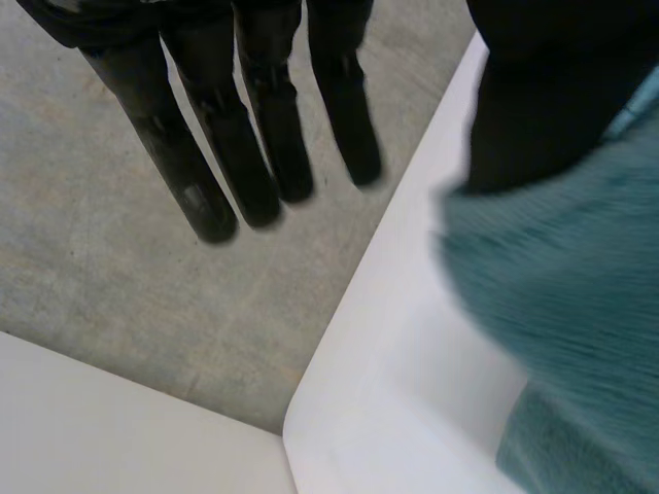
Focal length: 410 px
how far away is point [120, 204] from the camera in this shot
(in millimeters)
513 millimeters.
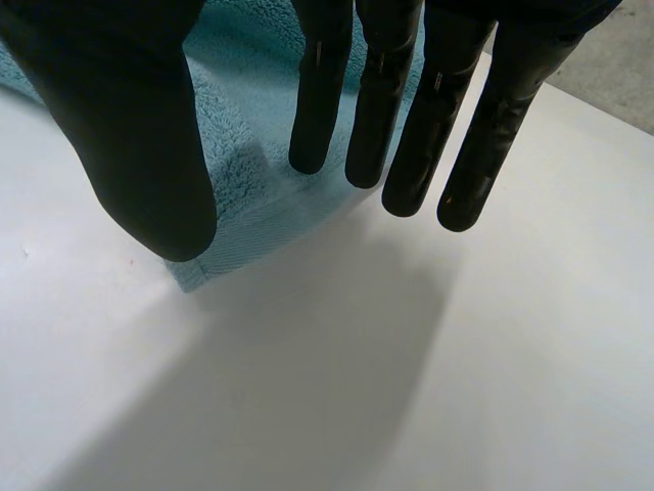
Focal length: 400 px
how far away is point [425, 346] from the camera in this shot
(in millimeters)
162 millimeters.
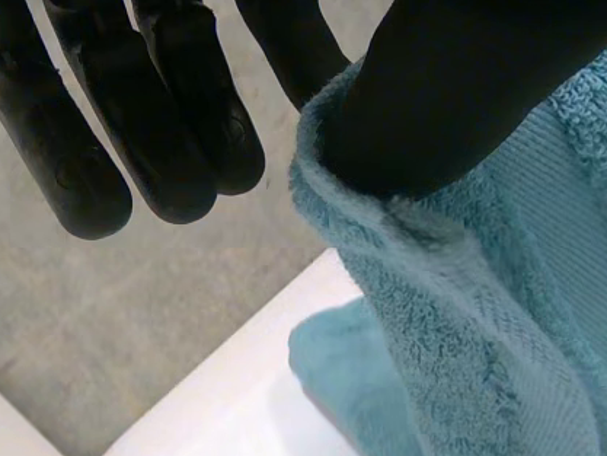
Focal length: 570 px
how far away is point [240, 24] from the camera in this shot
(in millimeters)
600 millimeters.
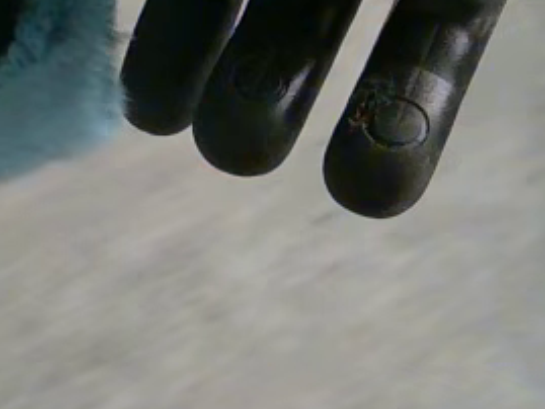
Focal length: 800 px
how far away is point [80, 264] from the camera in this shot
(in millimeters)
648 millimeters.
